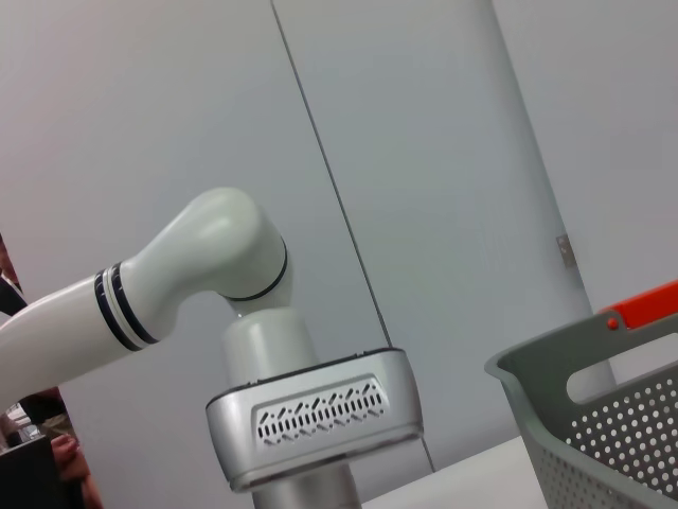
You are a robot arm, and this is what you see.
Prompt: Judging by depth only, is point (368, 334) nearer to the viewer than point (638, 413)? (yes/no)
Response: no

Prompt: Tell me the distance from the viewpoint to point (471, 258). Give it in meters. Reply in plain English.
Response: Looks like 0.838 m.

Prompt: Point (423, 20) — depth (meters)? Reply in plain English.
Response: Maybe 0.796 m.

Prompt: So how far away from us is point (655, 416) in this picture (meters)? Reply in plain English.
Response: Somewhere near 0.526 m.

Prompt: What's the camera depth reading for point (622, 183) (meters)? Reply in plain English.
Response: Somewhere near 0.724 m.

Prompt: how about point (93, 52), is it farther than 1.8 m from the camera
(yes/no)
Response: no

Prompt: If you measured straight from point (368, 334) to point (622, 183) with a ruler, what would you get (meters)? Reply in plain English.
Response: They're about 0.349 m apart.

